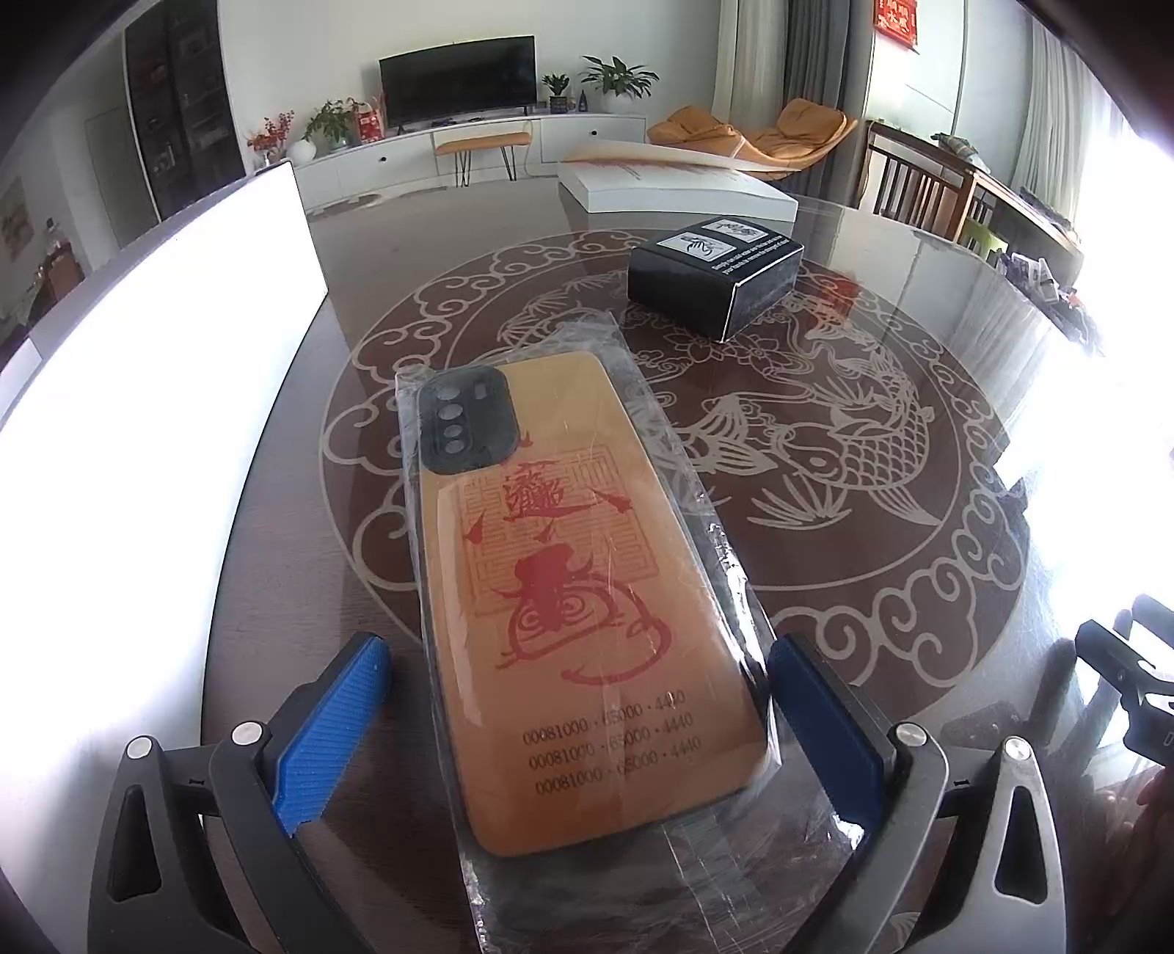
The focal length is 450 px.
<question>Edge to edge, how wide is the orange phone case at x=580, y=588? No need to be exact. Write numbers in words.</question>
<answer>seven centimetres</answer>
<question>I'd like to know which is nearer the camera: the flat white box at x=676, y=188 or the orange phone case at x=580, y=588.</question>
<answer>the orange phone case</answer>
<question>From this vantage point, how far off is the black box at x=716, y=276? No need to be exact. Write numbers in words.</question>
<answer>seventeen centimetres</answer>
